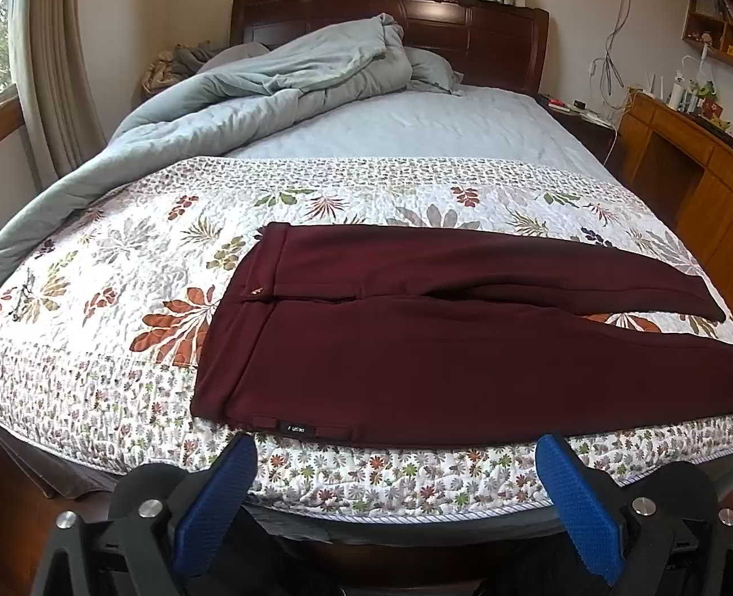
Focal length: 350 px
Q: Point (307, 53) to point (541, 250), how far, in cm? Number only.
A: 120.6
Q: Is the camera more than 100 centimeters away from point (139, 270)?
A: No
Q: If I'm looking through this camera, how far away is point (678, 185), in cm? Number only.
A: 149.0
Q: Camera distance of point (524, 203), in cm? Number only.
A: 64.5
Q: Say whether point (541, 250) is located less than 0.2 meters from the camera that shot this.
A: No
